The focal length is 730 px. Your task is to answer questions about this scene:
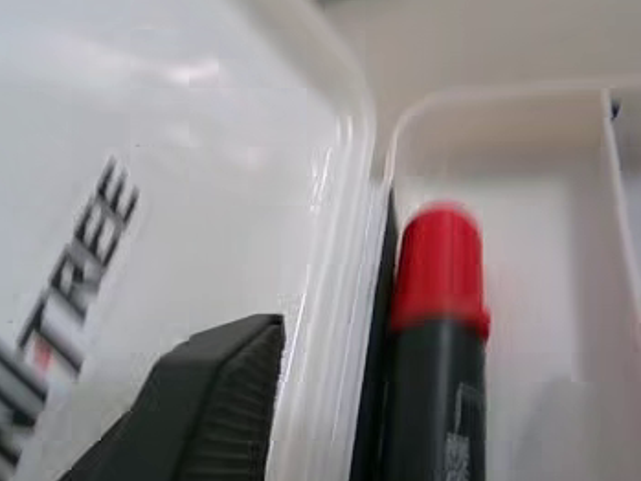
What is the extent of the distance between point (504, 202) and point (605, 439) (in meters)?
0.064

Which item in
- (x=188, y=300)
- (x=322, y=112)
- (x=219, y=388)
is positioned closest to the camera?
(x=219, y=388)

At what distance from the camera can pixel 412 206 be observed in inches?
6.68

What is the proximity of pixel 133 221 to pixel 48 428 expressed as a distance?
3.4 centimetres

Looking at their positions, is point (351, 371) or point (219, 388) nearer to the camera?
point (219, 388)

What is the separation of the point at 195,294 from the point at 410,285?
0.146ft

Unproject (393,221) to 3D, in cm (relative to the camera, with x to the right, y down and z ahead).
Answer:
(1.6, -0.4, 15.8)

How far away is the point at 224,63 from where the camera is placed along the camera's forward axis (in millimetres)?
138

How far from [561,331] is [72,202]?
0.091 meters

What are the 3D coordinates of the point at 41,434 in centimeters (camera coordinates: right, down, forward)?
(-3.1, 2.2, 8.4)

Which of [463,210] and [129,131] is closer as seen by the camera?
[129,131]

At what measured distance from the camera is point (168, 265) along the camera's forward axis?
11.1cm

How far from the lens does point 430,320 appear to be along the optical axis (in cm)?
13.0

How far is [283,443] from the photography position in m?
0.113

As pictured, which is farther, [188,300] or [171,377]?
[188,300]

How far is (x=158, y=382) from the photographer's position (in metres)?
0.085

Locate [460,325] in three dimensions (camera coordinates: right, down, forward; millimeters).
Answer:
(25, 16, 129)

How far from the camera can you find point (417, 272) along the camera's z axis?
5.52 inches

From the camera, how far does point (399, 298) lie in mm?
139

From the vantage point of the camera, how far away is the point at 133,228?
0.108 meters

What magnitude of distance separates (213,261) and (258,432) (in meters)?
0.033

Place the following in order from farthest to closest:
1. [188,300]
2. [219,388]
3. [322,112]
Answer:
[322,112]
[188,300]
[219,388]

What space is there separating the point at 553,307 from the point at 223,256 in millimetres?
67
